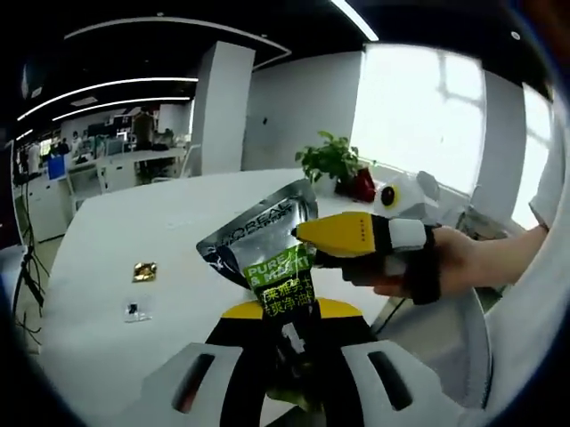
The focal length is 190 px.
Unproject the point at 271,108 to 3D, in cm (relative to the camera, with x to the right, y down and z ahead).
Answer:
(-33.6, -198.5, 316.3)

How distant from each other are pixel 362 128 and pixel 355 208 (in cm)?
185.4

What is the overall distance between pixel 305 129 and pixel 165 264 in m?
2.901

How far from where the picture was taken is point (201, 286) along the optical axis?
0.347 metres

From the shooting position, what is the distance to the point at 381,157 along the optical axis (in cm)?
216.0

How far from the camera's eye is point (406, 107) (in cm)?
173.8

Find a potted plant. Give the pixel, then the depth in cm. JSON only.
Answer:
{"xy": [329, 165], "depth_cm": 97.0}

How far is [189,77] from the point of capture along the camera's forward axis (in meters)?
3.369

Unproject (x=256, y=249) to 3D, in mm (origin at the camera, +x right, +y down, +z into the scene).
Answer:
(-20, 23, 114)

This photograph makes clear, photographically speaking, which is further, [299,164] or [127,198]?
[299,164]

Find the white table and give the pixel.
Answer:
[98, 267]

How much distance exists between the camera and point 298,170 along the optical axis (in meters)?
1.659

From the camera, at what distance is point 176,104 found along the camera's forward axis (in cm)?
404.2

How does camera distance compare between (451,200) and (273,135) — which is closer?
(451,200)

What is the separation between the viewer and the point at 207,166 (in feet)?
8.967

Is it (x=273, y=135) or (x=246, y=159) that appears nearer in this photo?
(x=273, y=135)

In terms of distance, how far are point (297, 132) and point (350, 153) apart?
7.096ft

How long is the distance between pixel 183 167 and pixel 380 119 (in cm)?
240.0

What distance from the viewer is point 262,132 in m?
3.432

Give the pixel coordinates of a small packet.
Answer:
(135, 310)

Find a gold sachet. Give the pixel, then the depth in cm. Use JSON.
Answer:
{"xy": [143, 269], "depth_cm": 33.9}
